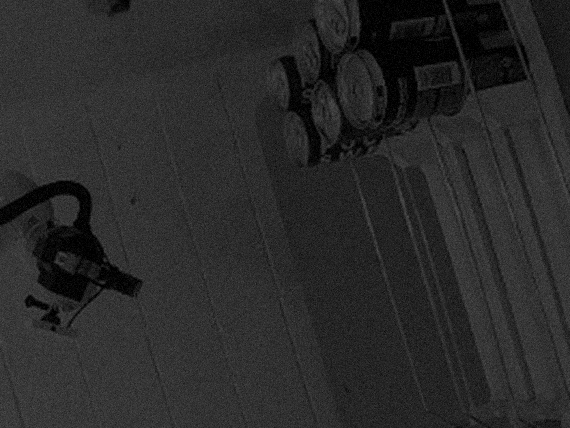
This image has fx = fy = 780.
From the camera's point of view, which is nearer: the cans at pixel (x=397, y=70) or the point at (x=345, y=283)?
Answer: The cans at pixel (x=397, y=70), I think.
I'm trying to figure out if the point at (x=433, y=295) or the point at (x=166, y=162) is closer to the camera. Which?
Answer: Pretty sure it's the point at (x=433, y=295).
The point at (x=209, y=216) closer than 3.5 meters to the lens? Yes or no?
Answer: yes
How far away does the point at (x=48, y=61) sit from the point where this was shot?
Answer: It's about 2.08 meters away.
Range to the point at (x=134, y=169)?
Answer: Approximately 2.12 meters.
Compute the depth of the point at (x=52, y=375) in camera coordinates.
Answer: The point at (x=52, y=375) sits about 1.95 meters away.
